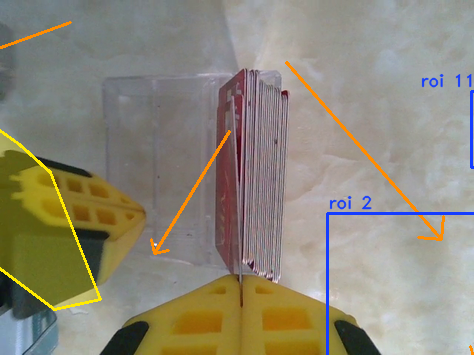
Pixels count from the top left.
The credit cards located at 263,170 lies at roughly 127 millimetres from the camera.
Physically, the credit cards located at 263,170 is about 87 millimetres in length.
